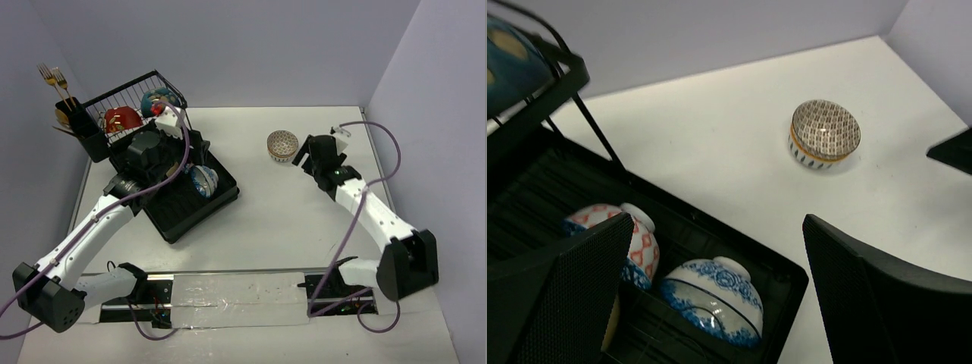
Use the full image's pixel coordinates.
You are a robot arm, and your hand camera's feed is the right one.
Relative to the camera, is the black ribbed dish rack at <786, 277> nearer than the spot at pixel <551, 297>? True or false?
False
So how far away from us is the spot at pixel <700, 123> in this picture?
Somewhere near 55.0 cm.
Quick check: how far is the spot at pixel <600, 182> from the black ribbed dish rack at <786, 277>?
It's about 29.5 cm.
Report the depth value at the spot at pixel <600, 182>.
Approximately 43.7 cm.
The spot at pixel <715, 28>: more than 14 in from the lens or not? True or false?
True
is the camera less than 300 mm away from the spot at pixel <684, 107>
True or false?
False
